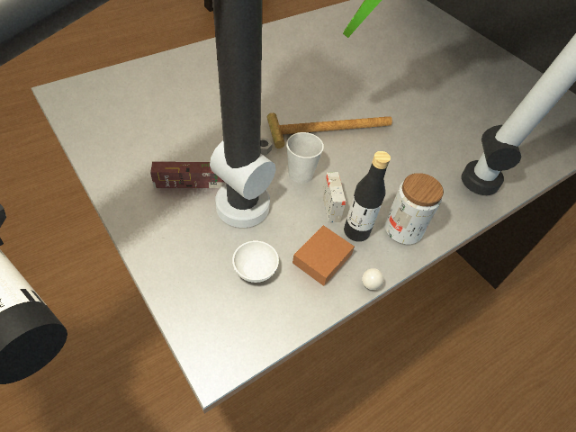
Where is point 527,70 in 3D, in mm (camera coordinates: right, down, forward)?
(789, -478, 1466)

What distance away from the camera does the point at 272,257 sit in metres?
0.915

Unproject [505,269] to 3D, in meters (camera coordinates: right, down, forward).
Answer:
(0.947, 0.233, 1.942)

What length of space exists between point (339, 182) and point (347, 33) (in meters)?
0.305

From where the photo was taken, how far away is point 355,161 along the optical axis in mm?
1137

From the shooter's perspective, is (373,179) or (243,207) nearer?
(373,179)

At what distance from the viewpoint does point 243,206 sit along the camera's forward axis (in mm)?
958

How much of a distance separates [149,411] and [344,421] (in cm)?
70.6

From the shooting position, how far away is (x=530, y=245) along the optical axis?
1.780 metres

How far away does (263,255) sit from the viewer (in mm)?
927

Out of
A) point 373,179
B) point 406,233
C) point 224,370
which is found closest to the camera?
point 224,370

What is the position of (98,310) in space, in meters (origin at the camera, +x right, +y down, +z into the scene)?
(-0.776, 0.385, 1.826)

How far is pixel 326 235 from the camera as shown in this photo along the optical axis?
0.944 meters

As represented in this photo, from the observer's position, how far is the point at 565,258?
218.2 centimetres

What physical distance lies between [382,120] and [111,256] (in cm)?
137.1

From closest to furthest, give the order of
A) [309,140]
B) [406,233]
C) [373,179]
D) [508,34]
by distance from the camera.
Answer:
[373,179], [406,233], [309,140], [508,34]

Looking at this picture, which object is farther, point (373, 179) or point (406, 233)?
point (406, 233)

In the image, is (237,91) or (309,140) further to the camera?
(309,140)

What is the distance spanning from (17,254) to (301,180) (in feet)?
5.013

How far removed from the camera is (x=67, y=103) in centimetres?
118.4

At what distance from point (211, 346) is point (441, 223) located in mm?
586

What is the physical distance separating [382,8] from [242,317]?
4.331ft

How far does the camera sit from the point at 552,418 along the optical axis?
1705mm
